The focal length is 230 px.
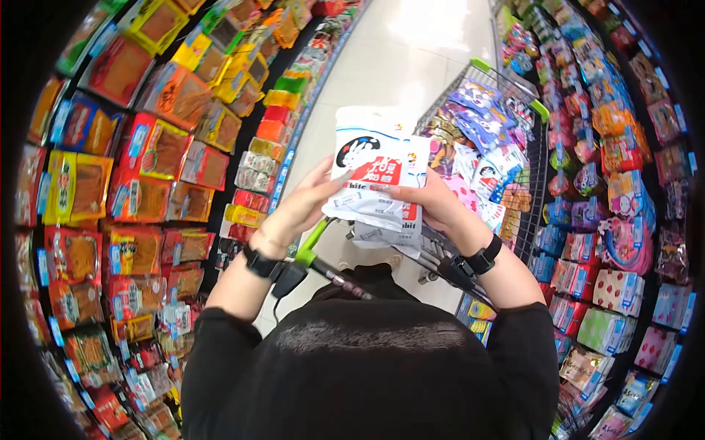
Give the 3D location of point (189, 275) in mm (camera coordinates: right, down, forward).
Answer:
(-847, 240, 870)

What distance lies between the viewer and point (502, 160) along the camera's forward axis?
677 millimetres

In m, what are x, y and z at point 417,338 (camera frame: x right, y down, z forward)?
(0.066, 0.128, 0.230)

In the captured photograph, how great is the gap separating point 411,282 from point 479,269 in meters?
1.066

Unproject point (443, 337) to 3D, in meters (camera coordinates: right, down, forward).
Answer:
(0.098, 0.130, 0.229)

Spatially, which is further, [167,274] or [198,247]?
[198,247]

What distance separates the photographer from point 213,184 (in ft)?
3.000

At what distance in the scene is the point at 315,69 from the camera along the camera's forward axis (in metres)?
1.247

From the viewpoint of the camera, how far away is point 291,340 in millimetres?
225

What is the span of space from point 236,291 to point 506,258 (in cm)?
41.0

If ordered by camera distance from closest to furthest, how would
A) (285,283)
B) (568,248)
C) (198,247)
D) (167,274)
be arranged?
(285,283), (568,248), (167,274), (198,247)

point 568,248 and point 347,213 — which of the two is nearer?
point 347,213

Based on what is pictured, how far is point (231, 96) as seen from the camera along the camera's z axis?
0.786m

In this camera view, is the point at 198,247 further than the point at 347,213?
Yes

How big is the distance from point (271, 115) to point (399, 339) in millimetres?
1351

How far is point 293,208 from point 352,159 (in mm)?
106

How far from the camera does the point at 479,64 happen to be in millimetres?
607

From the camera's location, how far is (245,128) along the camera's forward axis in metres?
1.109

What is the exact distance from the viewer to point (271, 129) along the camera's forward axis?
1.169 meters

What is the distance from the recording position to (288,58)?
3.780 ft

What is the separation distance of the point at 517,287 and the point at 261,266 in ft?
1.296

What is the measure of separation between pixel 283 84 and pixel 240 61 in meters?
0.449

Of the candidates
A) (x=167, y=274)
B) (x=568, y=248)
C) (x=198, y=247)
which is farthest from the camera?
(x=198, y=247)
